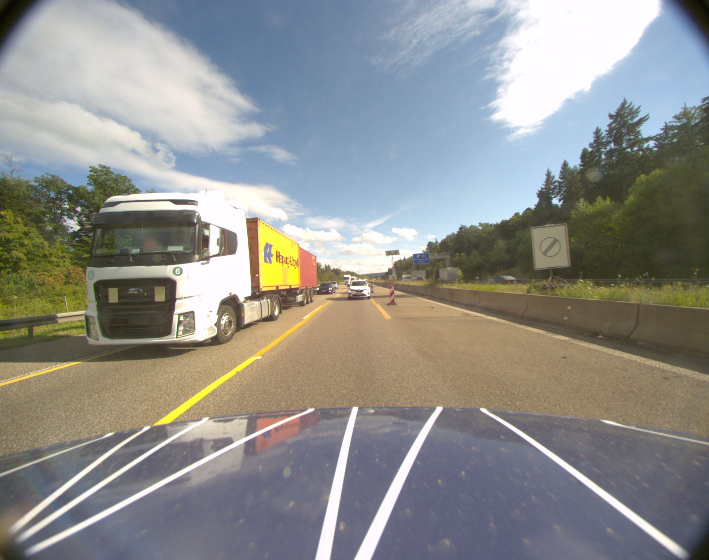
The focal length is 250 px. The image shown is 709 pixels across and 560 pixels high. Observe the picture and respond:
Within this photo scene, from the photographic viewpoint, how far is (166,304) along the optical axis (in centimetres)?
512

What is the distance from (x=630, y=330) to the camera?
18.5 ft

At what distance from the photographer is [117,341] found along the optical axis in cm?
528

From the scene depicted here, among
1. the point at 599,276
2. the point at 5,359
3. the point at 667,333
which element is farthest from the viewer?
the point at 599,276

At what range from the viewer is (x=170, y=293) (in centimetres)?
508

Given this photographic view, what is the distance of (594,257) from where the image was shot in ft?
92.4

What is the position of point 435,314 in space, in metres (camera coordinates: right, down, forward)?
(3.58, 1.44, 11.21)

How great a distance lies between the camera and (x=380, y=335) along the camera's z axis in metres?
7.45

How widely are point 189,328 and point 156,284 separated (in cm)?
110

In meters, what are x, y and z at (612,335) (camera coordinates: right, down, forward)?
(6.14, 1.27, 5.96)

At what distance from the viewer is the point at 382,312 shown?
486 inches

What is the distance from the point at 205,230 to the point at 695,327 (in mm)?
9967

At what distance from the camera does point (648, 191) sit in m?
22.3

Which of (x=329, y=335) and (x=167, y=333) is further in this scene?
(x=329, y=335)

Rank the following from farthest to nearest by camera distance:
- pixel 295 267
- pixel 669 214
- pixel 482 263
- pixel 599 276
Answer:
pixel 482 263, pixel 599 276, pixel 669 214, pixel 295 267

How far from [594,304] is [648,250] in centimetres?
2703

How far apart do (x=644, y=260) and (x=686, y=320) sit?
94.4ft

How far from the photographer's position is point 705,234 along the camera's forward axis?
68.8 ft

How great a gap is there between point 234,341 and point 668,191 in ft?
112

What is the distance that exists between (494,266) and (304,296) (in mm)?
52081

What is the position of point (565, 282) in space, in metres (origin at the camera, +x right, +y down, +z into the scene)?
(27.71, -0.11, 32.86)

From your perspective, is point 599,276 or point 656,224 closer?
point 656,224

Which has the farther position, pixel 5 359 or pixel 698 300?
pixel 5 359
